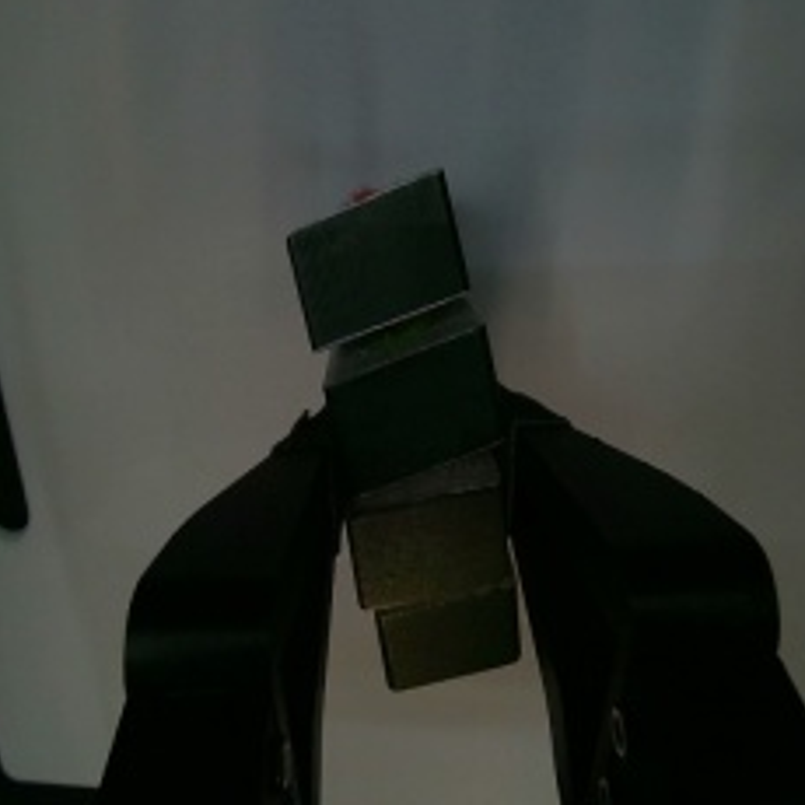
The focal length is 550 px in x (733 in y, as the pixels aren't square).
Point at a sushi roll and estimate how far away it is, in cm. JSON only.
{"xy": [383, 267], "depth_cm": 11.5}
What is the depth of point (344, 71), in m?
0.163
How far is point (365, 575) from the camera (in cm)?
11.7
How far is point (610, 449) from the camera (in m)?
0.103
